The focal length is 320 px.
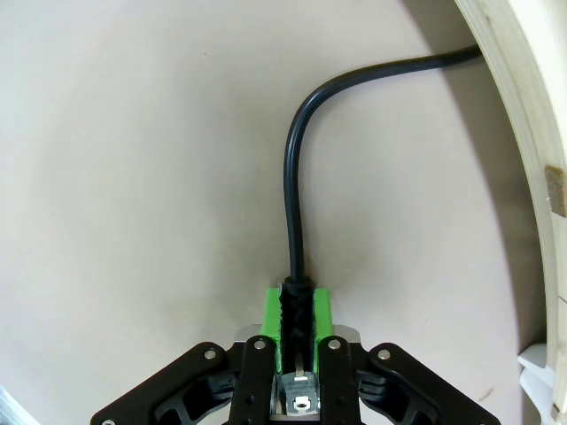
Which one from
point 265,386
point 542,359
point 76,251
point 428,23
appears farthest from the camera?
point 542,359

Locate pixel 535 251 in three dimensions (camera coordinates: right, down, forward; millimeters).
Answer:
(167, 21, 164)

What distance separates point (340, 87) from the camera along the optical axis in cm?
13.0

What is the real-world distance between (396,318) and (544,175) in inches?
4.41

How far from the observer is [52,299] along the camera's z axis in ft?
0.506

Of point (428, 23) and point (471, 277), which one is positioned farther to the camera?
point (471, 277)

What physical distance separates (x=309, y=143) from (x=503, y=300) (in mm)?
165

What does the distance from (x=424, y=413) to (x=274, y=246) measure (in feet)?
0.329

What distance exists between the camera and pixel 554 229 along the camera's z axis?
0.099m

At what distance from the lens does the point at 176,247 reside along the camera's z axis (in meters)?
0.150

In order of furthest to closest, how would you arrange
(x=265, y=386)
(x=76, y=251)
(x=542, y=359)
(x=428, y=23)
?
(x=542, y=359), (x=76, y=251), (x=428, y=23), (x=265, y=386)

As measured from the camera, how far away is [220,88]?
13.1 cm

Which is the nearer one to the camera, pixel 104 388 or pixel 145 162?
pixel 145 162

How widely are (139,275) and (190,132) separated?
0.078 metres

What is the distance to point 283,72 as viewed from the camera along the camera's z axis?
13.0 cm

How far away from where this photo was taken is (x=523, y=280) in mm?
170

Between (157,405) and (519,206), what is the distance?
203 millimetres

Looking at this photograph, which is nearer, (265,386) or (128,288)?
(265,386)

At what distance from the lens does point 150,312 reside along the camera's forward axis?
16.0 cm

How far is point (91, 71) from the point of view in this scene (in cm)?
12.3

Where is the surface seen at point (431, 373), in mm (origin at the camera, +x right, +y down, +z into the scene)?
(46, 48, 84)

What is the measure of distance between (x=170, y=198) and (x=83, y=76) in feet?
0.253

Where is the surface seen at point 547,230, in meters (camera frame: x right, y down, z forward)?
(0.116, 0.005, 0.107)
